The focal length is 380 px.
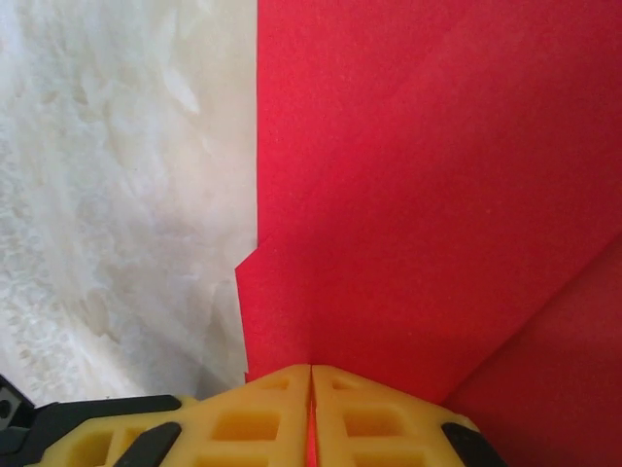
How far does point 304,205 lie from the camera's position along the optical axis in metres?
0.079

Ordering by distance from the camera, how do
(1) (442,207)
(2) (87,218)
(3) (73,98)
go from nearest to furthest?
1. (1) (442,207)
2. (3) (73,98)
3. (2) (87,218)

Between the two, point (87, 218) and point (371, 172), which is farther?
point (87, 218)

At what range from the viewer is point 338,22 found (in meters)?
0.063

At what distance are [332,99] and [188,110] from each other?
4.9 centimetres

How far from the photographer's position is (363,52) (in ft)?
0.202

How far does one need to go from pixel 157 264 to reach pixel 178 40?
72mm

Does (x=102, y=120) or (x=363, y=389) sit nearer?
(x=363, y=389)

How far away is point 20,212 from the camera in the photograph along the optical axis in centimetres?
23.7

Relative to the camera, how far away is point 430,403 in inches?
2.73

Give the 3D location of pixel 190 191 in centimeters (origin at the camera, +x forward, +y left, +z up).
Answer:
(10.8, 3.4, 1.3)

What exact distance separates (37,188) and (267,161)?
0.182 metres

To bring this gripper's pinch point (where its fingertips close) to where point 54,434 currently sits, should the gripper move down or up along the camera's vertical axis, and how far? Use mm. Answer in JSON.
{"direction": "down", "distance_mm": 28}

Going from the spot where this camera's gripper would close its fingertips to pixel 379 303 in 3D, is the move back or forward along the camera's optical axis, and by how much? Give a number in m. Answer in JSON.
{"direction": "back", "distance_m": 0.020}

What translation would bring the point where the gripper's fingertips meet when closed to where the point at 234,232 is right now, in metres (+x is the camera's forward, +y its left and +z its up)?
(0.006, 0.020, 0.037)

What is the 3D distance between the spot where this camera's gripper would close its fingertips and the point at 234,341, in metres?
0.030

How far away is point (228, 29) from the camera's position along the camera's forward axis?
8.2 centimetres

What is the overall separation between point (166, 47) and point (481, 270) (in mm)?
93

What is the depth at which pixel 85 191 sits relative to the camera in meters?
0.159

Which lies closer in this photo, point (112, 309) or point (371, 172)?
point (371, 172)

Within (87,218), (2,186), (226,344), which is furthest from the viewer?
(2,186)

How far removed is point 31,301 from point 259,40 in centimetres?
30.1

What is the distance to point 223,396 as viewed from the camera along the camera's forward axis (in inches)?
2.86

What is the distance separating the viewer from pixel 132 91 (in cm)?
11.5

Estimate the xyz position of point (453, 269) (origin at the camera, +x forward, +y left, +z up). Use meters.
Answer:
(0.062, -0.023, -0.005)

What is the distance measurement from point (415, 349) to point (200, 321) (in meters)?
0.076

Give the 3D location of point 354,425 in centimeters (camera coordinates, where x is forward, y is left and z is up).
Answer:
(7.1, -0.8, -3.5)
